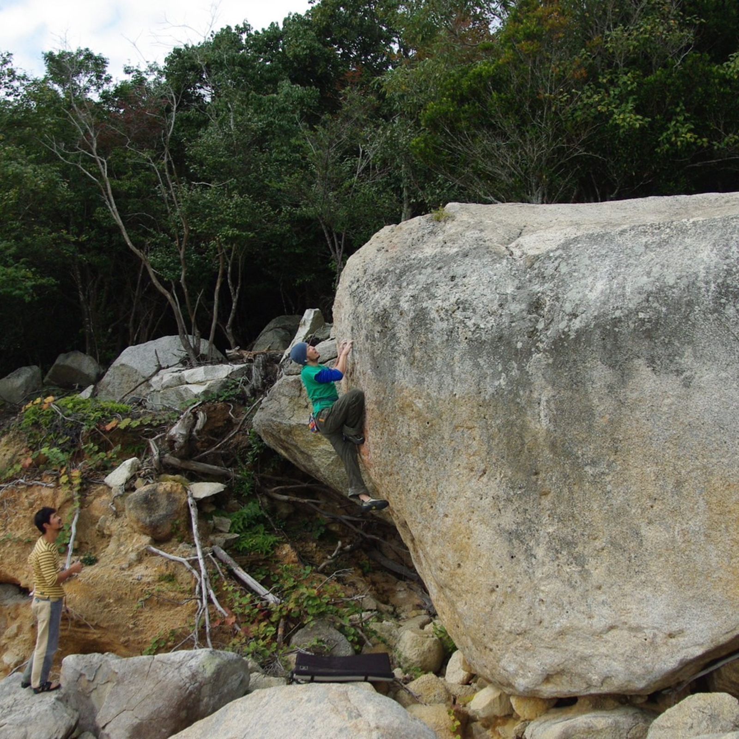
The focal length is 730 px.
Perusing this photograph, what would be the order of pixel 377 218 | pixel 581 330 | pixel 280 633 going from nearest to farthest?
pixel 581 330
pixel 280 633
pixel 377 218

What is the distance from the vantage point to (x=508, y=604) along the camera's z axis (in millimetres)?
5766

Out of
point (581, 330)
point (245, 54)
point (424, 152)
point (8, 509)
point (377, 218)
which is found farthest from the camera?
point (245, 54)

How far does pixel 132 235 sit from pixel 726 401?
1318 centimetres

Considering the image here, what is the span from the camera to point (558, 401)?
5766 mm

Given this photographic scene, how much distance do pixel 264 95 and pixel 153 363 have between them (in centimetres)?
698

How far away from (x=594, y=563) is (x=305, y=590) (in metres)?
3.68

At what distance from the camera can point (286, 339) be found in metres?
14.7

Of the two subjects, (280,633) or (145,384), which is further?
(145,384)

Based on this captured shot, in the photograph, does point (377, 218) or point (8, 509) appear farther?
point (377, 218)

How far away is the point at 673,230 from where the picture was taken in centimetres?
570

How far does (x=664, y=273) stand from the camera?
5.55 metres

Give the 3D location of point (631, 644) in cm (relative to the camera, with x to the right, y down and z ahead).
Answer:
(195, 204, 540)

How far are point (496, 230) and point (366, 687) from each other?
165 inches

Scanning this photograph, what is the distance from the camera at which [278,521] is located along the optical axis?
9.53m

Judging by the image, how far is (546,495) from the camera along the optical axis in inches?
226

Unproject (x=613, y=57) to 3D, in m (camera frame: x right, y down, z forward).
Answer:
(3.81, -4.88, 11.36)

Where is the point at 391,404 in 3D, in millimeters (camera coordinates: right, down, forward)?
(204, 322, 6625)

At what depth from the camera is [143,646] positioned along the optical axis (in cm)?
766

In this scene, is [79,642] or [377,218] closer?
[79,642]

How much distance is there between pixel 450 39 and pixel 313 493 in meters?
8.14

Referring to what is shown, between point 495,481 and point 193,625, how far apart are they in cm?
381

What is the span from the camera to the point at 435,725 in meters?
6.20
